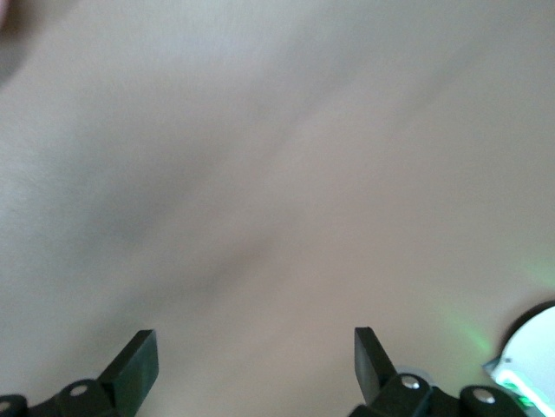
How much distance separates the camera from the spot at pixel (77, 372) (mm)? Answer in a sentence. From the lens, the spot at pixel (77, 372) is about 326 millimeters away.
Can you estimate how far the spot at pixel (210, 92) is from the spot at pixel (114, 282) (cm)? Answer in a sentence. As the crow flies, the spot at pixel (114, 282) to the spot at pixel (210, 92) is 18.4 centimeters.
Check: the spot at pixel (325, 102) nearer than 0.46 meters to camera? Yep
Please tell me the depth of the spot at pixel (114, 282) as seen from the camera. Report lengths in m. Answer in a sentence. The spot at pixel (114, 282) is at a depth of 0.294 meters.
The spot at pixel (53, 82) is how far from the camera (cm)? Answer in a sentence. The spot at pixel (53, 82) lies at roughly 22.2 centimeters from the camera.
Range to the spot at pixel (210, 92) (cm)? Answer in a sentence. Seen from the camera, the spot at pixel (210, 92) lies at a depth of 24.8 centimeters.
